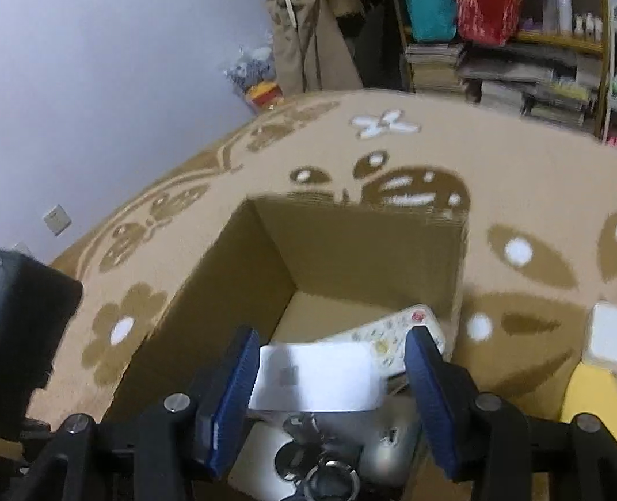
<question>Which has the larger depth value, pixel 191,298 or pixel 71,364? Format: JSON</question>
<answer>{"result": "pixel 71,364"}</answer>
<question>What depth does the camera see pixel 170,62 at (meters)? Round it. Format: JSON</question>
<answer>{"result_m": 1.10}</answer>
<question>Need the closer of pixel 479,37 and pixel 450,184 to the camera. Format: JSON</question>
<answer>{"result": "pixel 450,184"}</answer>
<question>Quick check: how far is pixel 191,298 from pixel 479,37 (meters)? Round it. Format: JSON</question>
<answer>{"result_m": 1.00}</answer>
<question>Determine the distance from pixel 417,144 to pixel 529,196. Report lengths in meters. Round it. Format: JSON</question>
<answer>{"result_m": 0.16}</answer>
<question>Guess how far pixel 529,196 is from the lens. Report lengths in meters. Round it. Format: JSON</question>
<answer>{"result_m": 0.30}</answer>
